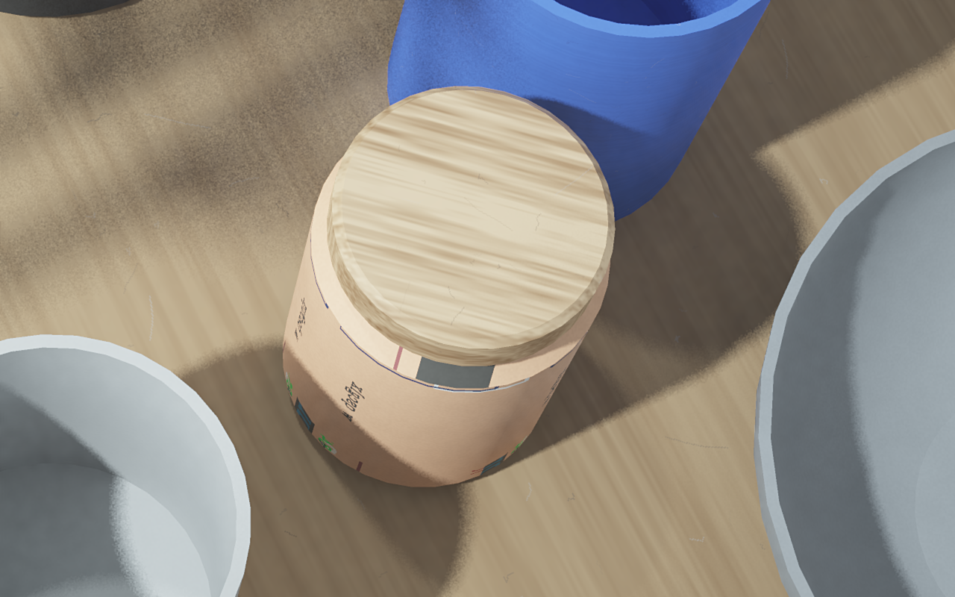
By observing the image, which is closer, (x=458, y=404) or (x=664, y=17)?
(x=458, y=404)

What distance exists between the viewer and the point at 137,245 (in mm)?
644

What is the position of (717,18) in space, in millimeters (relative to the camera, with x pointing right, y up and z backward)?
(55, 64, -567)

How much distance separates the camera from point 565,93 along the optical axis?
23.24 inches

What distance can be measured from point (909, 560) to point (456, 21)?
0.601 ft

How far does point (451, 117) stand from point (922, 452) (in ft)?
0.571

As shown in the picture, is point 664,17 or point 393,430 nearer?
point 393,430

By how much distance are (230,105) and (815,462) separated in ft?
0.592

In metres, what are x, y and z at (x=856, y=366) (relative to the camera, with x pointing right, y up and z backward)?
(0.099, -0.018, -0.649)

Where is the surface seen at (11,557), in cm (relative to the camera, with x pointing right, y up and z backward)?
(-11.3, -6.3, -60.4)

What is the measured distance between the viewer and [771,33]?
2.292 feet

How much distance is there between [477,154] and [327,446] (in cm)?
10.2

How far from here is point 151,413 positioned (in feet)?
1.848

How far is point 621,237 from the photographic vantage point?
0.667 meters

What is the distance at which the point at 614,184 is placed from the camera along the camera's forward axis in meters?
0.641

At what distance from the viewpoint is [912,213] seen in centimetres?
64.5

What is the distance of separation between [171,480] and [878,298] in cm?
19.1

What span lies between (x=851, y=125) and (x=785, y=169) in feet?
0.081

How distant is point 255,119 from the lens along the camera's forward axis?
663 millimetres

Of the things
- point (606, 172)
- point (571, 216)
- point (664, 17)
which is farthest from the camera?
point (664, 17)

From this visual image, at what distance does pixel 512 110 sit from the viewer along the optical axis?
0.564m

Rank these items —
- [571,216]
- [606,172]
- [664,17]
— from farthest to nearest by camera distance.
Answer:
[664,17] → [606,172] → [571,216]
